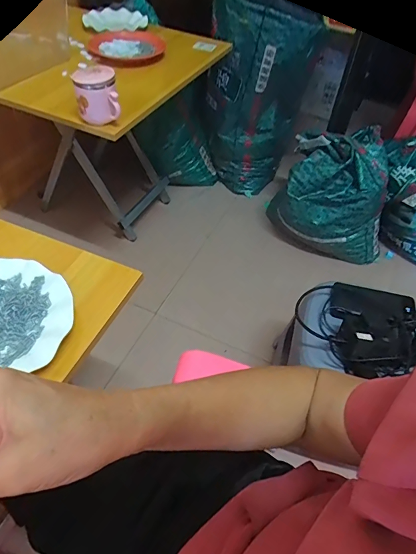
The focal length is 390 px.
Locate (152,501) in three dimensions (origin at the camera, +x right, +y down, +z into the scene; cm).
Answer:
(-6.0, 24.2, 42.0)

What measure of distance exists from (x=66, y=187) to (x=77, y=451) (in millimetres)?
1082

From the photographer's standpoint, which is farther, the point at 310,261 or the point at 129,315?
the point at 310,261

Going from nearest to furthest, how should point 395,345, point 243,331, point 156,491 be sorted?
point 156,491, point 395,345, point 243,331

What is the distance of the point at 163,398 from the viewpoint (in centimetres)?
25.3

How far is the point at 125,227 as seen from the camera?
119.5 centimetres

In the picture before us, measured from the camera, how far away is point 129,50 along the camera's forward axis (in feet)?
3.243

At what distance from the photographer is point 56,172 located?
114.0 centimetres

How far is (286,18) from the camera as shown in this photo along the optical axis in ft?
3.516

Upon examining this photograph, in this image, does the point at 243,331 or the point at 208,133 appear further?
the point at 208,133

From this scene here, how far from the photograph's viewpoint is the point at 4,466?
0.192 meters

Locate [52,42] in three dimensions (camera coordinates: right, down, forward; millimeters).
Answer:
(-396, -597, 987)

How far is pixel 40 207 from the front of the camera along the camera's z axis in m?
1.246

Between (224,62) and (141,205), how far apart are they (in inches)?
20.31

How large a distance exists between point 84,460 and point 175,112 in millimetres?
1223

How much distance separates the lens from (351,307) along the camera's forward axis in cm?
69.5

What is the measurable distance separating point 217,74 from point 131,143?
347 mm

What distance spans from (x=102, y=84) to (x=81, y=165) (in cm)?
41.7

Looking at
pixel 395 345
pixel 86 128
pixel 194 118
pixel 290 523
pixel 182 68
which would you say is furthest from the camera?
pixel 194 118

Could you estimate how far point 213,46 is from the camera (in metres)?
1.077

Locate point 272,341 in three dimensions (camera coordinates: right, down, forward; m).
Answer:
(0.167, 0.165, 1.003)

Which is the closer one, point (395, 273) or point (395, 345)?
point (395, 345)

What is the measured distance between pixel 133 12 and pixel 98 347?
1002 mm
